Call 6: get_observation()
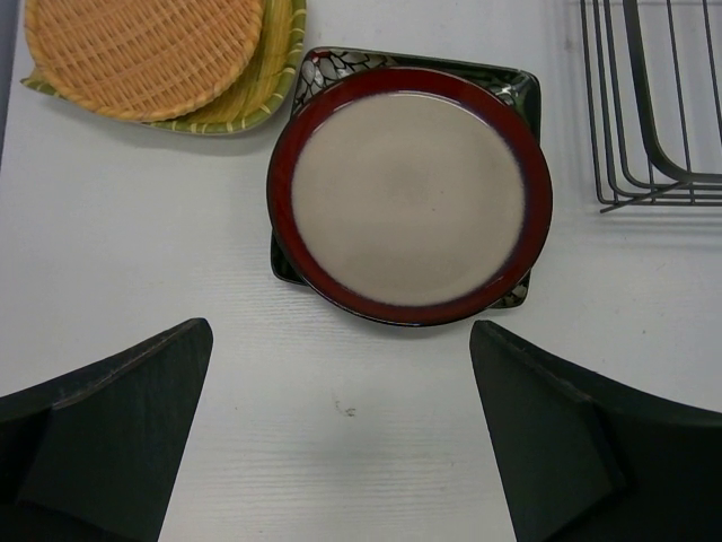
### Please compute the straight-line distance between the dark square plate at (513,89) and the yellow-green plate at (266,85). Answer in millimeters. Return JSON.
{"value_mm": 194}

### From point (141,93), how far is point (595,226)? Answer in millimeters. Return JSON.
{"value_mm": 366}

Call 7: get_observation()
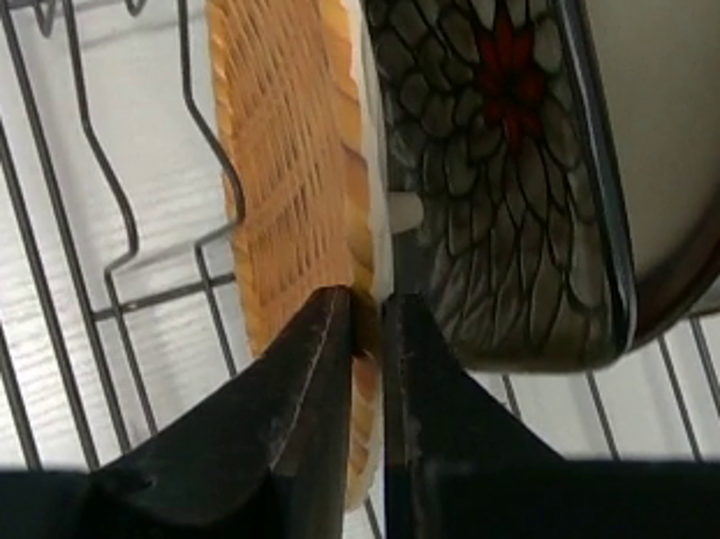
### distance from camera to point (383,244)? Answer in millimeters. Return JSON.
{"value_mm": 139}

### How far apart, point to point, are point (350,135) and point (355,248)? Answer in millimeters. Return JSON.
{"value_mm": 17}

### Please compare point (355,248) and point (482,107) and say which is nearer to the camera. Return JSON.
{"value": "point (355,248)"}

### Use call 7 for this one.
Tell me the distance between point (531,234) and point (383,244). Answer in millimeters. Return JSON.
{"value_mm": 51}

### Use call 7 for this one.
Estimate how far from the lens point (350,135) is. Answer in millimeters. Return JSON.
{"value_mm": 137}

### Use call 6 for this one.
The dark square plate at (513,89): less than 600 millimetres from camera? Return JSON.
{"value": true}

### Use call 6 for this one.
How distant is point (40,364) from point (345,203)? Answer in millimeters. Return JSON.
{"value_mm": 265}

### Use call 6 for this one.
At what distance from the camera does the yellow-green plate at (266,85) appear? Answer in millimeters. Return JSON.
{"value_mm": 346}

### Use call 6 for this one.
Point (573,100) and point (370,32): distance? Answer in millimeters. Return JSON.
{"value_mm": 181}

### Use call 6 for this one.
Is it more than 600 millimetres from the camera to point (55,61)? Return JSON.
{"value": false}

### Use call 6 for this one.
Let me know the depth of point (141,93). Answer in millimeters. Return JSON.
{"value_mm": 330}

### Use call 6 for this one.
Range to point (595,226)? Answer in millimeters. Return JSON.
{"value_mm": 348}

